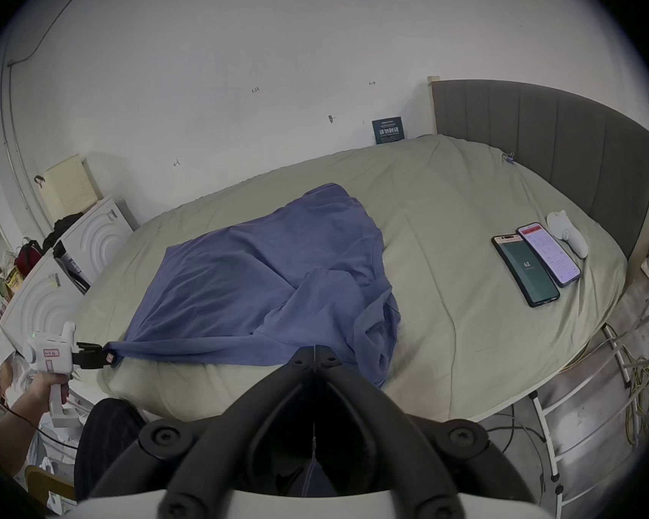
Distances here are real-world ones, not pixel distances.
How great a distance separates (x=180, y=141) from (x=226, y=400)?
138.4cm

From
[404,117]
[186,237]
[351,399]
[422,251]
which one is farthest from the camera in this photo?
[404,117]

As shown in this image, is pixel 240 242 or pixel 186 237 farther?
pixel 186 237

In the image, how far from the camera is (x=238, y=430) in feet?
0.151

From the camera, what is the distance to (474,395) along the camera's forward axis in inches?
7.14

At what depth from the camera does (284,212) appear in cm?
56.4

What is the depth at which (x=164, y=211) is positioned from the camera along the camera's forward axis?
1.260m

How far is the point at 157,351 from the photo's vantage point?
0.311m

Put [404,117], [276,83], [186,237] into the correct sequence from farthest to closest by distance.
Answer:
[404,117], [276,83], [186,237]

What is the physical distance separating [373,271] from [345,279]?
52 millimetres

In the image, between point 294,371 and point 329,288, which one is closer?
point 294,371

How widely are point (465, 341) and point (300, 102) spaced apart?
121.9 cm

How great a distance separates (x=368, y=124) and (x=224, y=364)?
1.256 m

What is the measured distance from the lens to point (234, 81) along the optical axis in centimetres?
81.9

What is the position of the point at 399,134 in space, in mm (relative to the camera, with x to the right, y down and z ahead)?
(446, -725, 1077)

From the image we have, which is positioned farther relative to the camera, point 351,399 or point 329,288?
point 329,288

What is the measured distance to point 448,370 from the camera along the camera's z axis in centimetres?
21.6

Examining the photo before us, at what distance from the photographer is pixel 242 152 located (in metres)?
1.085

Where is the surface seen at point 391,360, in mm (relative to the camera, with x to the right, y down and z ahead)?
(86, 128, 247)

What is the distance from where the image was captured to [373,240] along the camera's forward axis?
0.398m

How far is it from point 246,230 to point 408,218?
1.347ft

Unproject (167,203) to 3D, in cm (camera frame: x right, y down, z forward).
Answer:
(-109.9, -39.6, 122.4)

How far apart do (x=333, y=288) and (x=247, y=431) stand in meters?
0.280
